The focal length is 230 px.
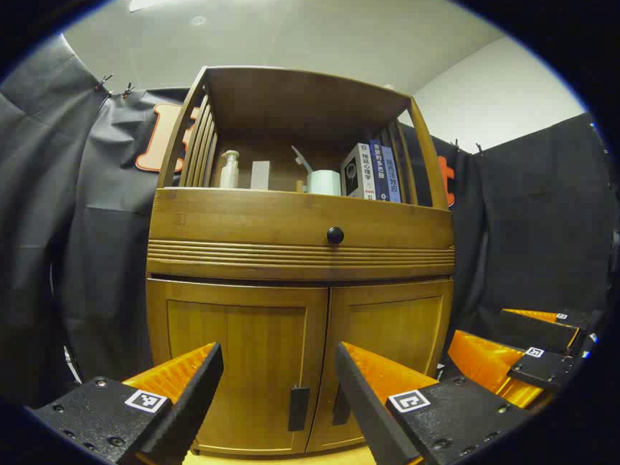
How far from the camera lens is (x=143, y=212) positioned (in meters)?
0.54

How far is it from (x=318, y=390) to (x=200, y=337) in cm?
21.5

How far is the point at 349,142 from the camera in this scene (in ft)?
2.56

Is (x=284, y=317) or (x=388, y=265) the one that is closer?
(x=284, y=317)

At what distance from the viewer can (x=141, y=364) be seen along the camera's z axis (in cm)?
46.6

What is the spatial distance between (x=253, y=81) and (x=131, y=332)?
35.18 inches

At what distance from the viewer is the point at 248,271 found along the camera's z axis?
0.29 meters

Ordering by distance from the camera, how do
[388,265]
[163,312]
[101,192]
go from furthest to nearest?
[101,192] > [388,265] > [163,312]

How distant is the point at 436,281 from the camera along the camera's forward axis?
360 mm

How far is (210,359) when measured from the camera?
0.11 m

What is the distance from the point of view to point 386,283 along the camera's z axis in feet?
1.12

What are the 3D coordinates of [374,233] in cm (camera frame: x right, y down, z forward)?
(10.0, 0.1, 34.5)

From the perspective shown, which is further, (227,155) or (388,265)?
(227,155)

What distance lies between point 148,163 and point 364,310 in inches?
29.92

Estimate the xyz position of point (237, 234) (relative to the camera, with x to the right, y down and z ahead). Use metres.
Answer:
(-0.097, 0.002, 0.297)

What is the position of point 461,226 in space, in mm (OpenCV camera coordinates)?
(685, -37, 878)

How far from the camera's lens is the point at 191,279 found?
0.907ft

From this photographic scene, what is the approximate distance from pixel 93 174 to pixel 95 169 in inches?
0.87

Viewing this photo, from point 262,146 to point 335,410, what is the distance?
2.784ft

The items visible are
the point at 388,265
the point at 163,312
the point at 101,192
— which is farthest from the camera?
the point at 101,192

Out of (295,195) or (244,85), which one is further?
(244,85)

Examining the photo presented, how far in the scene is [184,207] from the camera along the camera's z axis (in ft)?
0.94

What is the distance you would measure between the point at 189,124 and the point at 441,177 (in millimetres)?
839
